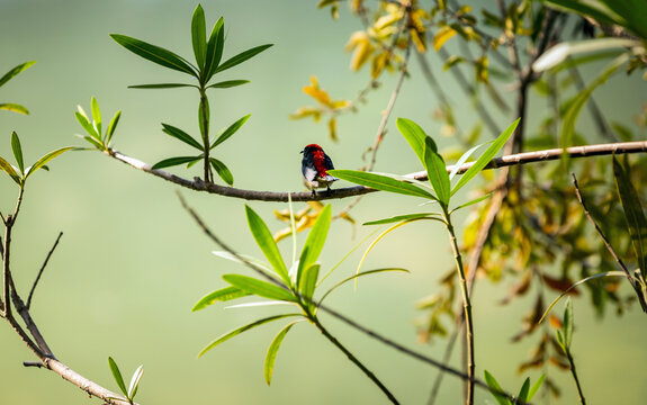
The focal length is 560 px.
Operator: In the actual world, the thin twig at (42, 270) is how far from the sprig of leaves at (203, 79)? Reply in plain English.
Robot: The direct distance between the thin twig at (42, 270) and the sprig of leaves at (203, 79) works out to 388 millimeters.
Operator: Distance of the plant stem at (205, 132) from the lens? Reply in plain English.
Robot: The plant stem at (205, 132) appears at a camera distance of 868 millimeters.
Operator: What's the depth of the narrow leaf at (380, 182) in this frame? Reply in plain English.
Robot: Seen from the camera, the narrow leaf at (380, 182) lies at a depth of 738 millimeters.
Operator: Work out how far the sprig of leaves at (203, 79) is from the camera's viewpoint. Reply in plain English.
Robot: The camera's distance to the sprig of leaves at (203, 79) comes out to 860 millimeters.
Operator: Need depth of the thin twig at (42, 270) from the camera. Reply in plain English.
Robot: The distance between the lens and the thin twig at (42, 270) is 876 millimeters.
